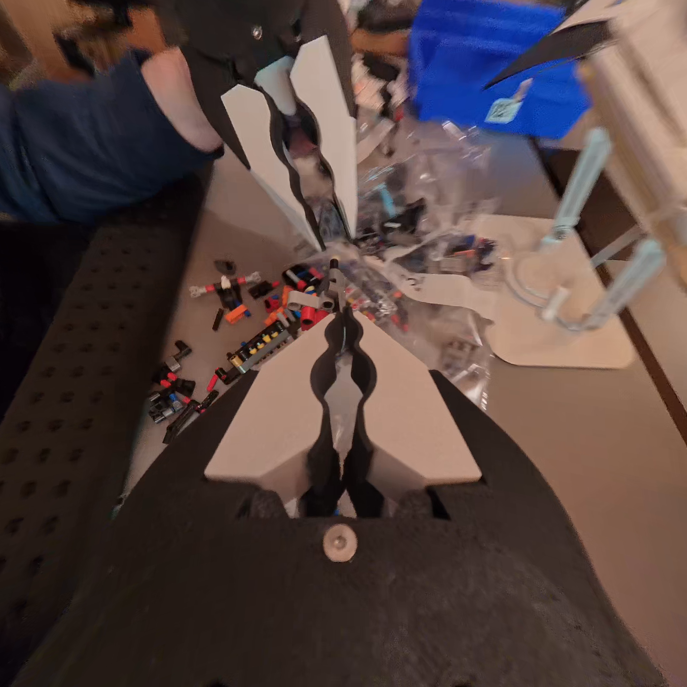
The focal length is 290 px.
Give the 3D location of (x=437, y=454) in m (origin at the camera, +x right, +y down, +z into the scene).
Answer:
(0.022, 0.026, 0.069)

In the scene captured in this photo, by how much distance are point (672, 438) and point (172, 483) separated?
42.0cm

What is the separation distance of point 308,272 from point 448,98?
0.400 metres

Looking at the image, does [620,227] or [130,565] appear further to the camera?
[620,227]

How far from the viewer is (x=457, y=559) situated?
0.156 feet

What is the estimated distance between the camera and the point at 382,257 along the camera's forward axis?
315 mm

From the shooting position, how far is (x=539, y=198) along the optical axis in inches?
17.38

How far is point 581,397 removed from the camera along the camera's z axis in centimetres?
29.2

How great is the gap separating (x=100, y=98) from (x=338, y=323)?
335 mm

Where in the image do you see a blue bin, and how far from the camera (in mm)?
[483,67], 416 mm

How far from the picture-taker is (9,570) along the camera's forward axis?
17.9 cm

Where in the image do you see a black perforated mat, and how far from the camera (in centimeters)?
(74, 334), 25.7 centimeters

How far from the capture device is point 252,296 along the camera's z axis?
0.307m

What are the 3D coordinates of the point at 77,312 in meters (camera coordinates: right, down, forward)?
(-0.248, -0.029, 0.268)

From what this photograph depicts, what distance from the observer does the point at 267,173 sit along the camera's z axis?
7.21 inches

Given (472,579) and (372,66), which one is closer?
(472,579)

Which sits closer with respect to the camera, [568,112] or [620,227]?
[620,227]

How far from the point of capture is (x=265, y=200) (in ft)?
1.281

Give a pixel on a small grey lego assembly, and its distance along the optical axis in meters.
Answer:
(331,288), 0.155 meters

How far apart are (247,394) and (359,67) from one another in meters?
0.696
